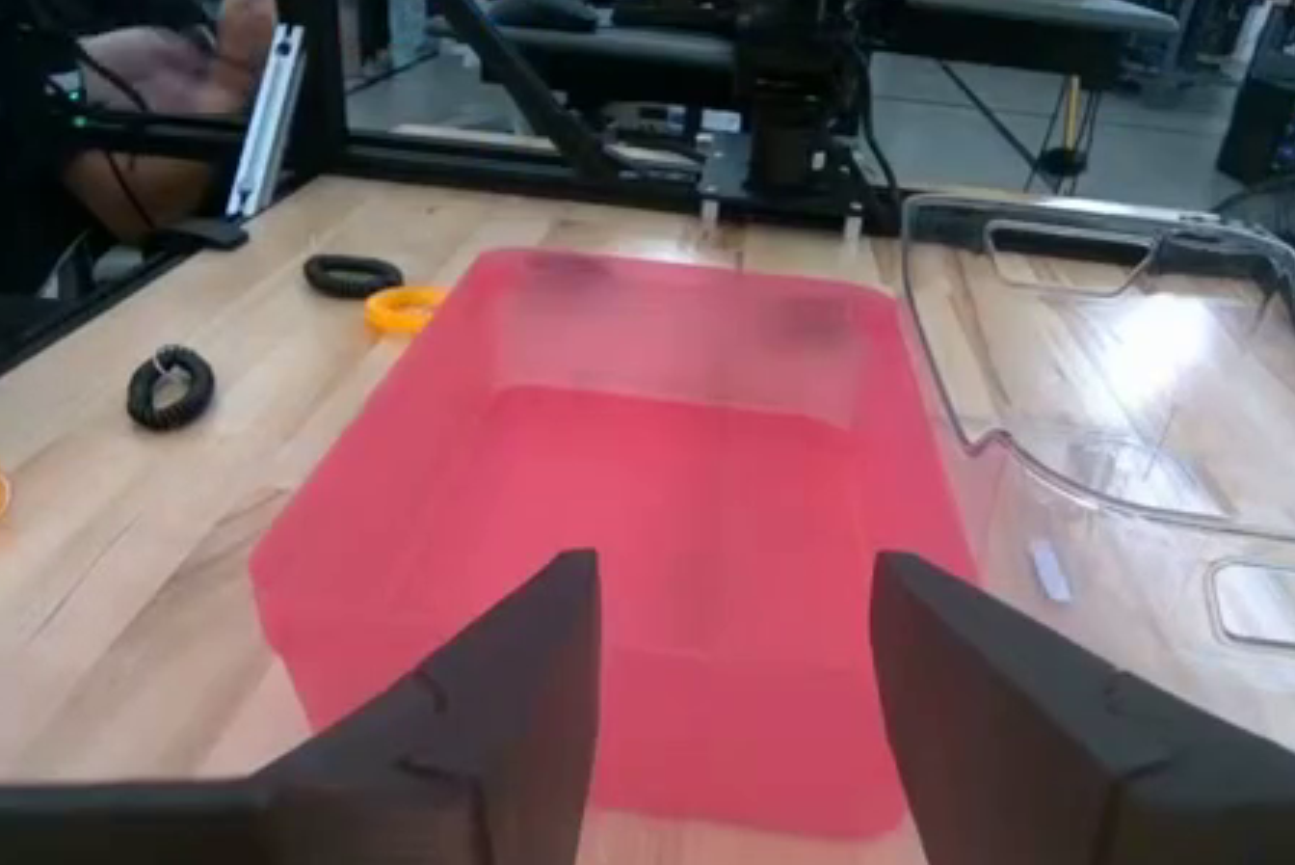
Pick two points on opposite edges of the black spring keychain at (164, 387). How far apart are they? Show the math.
Actual size ≈ 3.6 cm
Opposite edges: (128, 387), (212, 387)
Size in the image = 212 - 128 = 84 px
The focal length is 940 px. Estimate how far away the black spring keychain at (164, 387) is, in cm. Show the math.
Distance = focal length · actual size / size in the image = 940 · 3.6 / 84 = 40.3 cm
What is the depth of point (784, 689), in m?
0.220
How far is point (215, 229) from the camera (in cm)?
59.1
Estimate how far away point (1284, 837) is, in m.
0.047
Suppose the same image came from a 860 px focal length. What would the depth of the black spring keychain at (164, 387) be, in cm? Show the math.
Distance = focal length · actual size / size in the image = 860 · 3.6 / 84 = 36.9 cm
